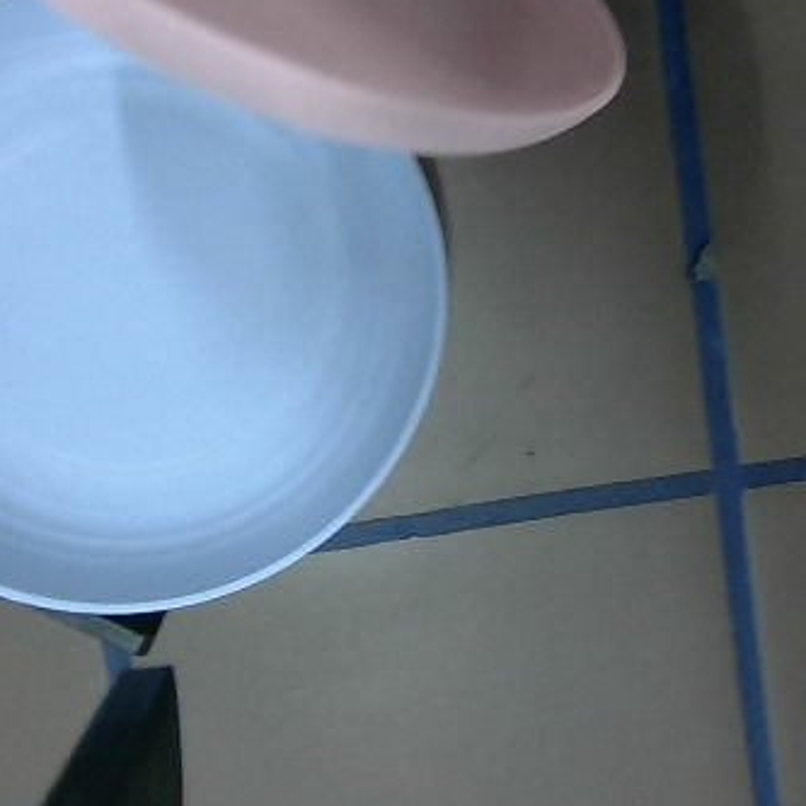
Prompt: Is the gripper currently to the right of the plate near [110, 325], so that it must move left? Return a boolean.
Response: true

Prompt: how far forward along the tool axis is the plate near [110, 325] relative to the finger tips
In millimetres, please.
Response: I'd say 232 millimetres.

